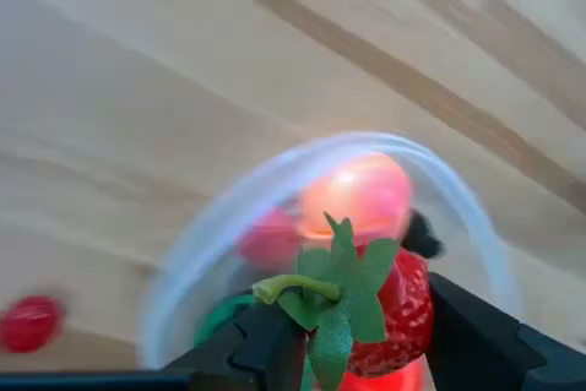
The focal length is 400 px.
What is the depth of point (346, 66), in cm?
19.7
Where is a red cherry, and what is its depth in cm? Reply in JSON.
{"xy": [30, 322], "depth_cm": 17.1}
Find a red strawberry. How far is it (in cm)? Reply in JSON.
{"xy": [381, 357], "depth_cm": 8.5}
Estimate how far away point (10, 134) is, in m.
0.162
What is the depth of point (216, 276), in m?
0.207
